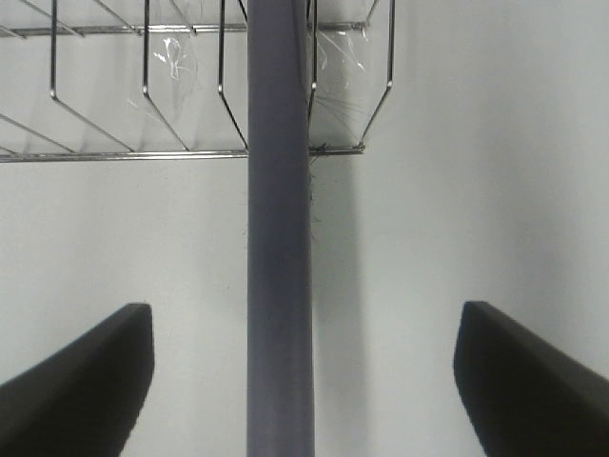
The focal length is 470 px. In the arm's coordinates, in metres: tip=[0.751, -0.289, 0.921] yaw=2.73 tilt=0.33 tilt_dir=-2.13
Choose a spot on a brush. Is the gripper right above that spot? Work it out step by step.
Brush: at (279, 286)
Spot straight below the gripper: (290, 276)
Gap right in the picture ≈ -0.005 m
Gap up in the picture ≈ -0.004 m
Picture right, in the arm's axes = (cos(yaw), sin(yaw)) = (cos(2.73), sin(2.73)) = (-0.916, 0.400)
Picture up, in the arm's axes = (-sin(yaw), cos(yaw)) = (-0.400, -0.916)
Move = gap right × picture right + gap up × picture up = -0.005 × (-0.916, 0.400) + (-0.004) × (-0.400, -0.916) = (0.006, 0.002) m
Goal = tip + move = (0.751, -0.289) + (0.006, 0.002) = (0.757, -0.287) m
Length of the move = √(0.006² + 0.002²) = 0.006 m
Lined up (within 0.02 m)? 0.006 < 0.02, so yes
